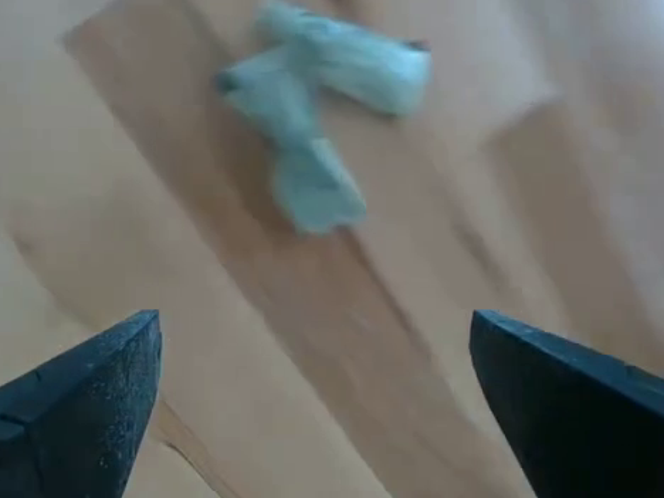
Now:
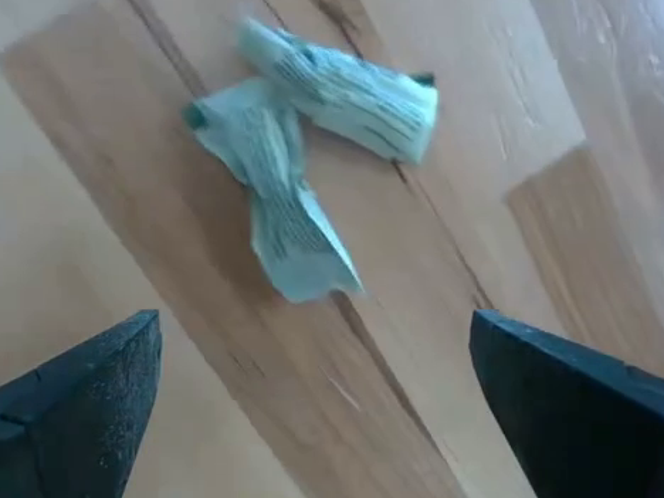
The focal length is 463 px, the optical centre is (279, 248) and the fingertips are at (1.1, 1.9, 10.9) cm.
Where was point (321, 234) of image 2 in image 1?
[330, 176]
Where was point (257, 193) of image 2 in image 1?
[277, 144]
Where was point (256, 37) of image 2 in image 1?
[275, 13]
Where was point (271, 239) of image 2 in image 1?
[289, 181]
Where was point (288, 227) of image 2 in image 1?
[303, 171]
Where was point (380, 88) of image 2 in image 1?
[378, 52]
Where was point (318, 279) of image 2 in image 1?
[328, 213]
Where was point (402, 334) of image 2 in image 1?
[399, 260]
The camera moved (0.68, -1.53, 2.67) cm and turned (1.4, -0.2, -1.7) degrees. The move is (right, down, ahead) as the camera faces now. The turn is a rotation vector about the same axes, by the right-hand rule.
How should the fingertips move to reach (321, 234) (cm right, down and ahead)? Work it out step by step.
Match in image 1: (330, 176)
Lens distortion: small
Corrected for the turn = (330, 176) rotated by (-1.4, 0.2, 1.7) degrees = (333, 189)
Shift in y = 189 - 234 = -45 px
Pixels from centre = 189 - 248 = -59 px
Depth = (focal length · move down - pixels from centre · move ahead) / shift = (463 · (-1.53) - (-59) · 2.67) / (-45) = (-708.39 - (-157.53)) / (-45) = -550.86 / (-45) = 12.2 cm
Right of the camera = (x - centre x) · depth / focal length = (321 - 279) · 12.2 / 463 = 1.1 cm
Down from the camera = (y - centre y) · depth / focal length = (234 - 248) · 12.2 / 463 = -0.4 cm
Offset = (right, down, depth) - fingertips = (1.1, -0.4, 12.2) - (1.1, 1.9, 10.9) = (0.0, -2.3, 1.3) cm
Between the fingers? no
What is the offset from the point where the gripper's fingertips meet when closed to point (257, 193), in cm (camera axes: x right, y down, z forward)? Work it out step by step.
Match in image 1: (277, 144)
Lens distortion: small
Corrected for the turn = (277, 144) rotated by (-1.4, 0.2, 1.7) degrees = (282, 156)
Shift in y = 156 - 193 = -37 px
Pixels from centre = 156 - 248 = -92 px
Depth = (focal length · move down - pixels from centre · move ahead) / shift = (463 · (-1.53) - (-92) · 2.67) / (-37) = (-708.39 - (-245.64)) / (-37) = -462.75 / (-37) = 12.5 cm
Right of the camera = (x - centre x) · depth / focal length = (257 - 279) · 12.5 / 463 = -0.6 cm
Down from the camera = (y - centre y) · depth / focal length = (193 - 248) · 12.5 / 463 = -1.5 cm
Offset = (right, down, depth) - fingertips = (-0.6, -1.5, 12.5) - (1.1, 1.9, 10.9) = (-1.7, -3.4, 1.6) cm
Between the fingers? no
